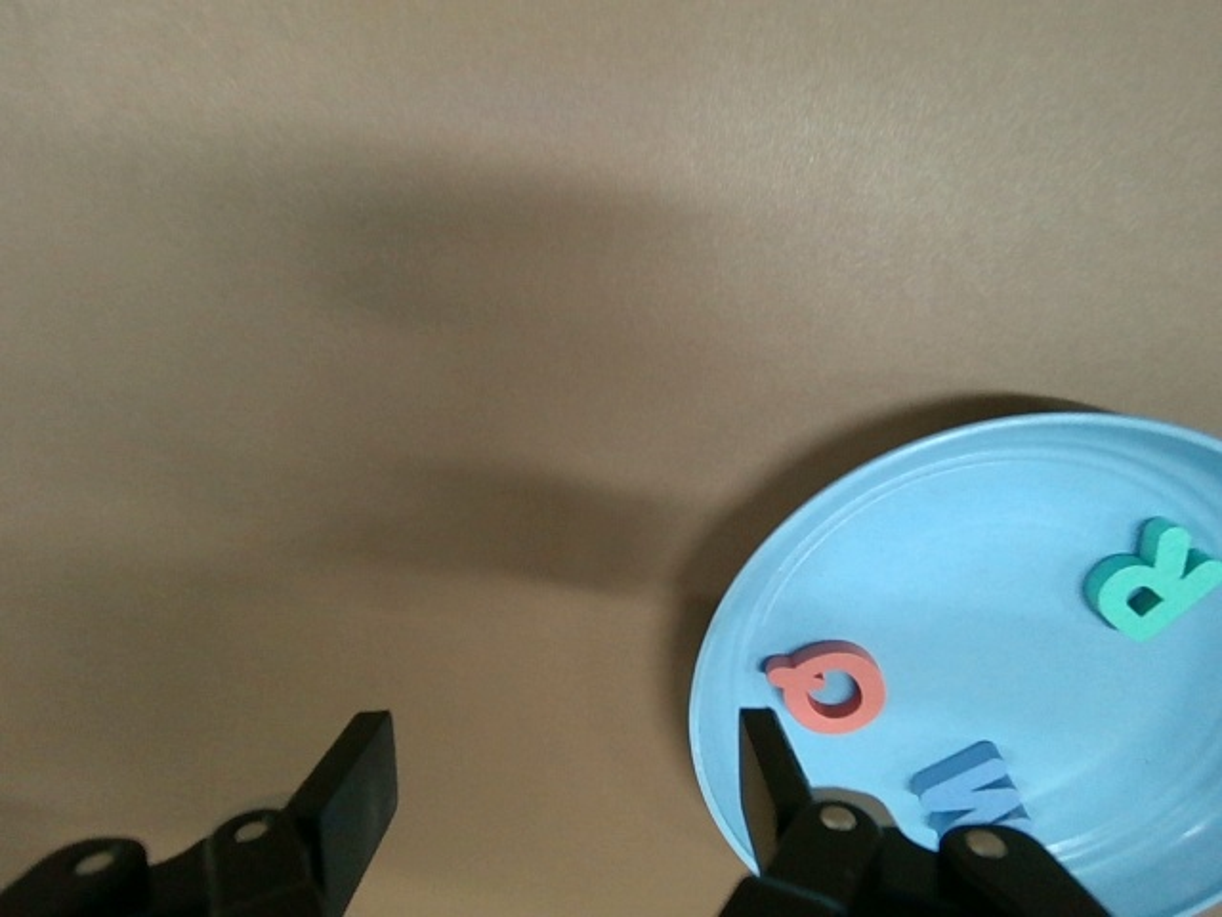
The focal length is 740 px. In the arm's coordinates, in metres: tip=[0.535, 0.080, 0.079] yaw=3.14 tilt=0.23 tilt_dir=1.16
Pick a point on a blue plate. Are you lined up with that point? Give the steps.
Blue plate: pixel (944, 558)
Where the gripper would land: (602, 563)
Offset right in the image ≈ 0.107 m
Offset up in the image ≈ 0.006 m
Image right, in the arm's axes = (cos(yaw), sin(yaw)) = (cos(3.14), sin(3.14)) = (-1.000, 0.002)
Image up, in the arm's axes = (-sin(yaw), cos(yaw)) = (-0.002, -1.000)
Move = offset right × image right + offset up × image up = 0.107 × (-1.000, 0.002) + 0.006 × (-0.002, -1.000) = (-0.107, -0.006) m
Goal = tip + move = (0.535, 0.080) + (-0.107, -0.006) = (0.428, 0.074) m
Distance to move = √((-0.107)² + (-0.006)²) = 0.107 m
Lined up (within 0.02 m)? 0.107 ≥ 0.02, so no
